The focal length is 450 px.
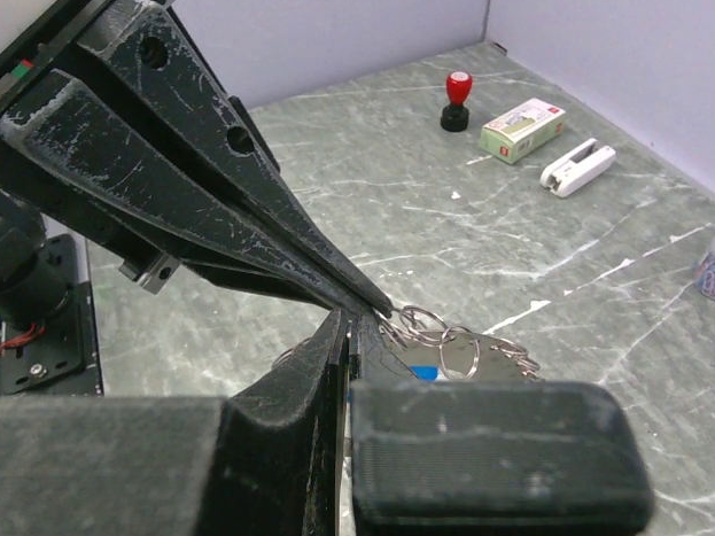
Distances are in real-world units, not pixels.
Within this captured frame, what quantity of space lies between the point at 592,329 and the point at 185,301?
1.379 feet

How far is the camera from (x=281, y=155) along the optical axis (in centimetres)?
63.7

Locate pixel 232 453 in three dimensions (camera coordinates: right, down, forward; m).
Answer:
(-0.009, 0.013, 0.033)

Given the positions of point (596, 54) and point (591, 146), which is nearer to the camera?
point (591, 146)

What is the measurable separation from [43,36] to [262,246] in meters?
0.07

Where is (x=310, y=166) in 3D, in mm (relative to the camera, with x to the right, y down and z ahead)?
(-64, -138, 618)

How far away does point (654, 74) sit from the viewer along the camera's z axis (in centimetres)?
57.1

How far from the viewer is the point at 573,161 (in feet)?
1.83

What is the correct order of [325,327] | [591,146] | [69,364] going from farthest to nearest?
[591,146]
[69,364]
[325,327]

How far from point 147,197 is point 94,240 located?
0.04 metres

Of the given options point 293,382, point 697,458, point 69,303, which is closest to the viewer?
point 293,382

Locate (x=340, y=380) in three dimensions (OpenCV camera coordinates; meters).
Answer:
(-0.003, 0.023, 0.091)

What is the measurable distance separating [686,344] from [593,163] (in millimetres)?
241

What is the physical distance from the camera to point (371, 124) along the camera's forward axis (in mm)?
671

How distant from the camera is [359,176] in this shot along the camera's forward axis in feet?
1.97

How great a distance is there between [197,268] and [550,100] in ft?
2.21

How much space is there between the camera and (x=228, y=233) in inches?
5.59

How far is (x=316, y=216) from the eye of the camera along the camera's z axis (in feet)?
1.83

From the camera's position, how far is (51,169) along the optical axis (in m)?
0.11

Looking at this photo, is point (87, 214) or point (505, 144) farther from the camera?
point (505, 144)

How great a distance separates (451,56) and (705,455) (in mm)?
689

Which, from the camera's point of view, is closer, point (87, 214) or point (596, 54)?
point (87, 214)

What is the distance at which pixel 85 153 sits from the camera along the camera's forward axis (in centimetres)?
11.3
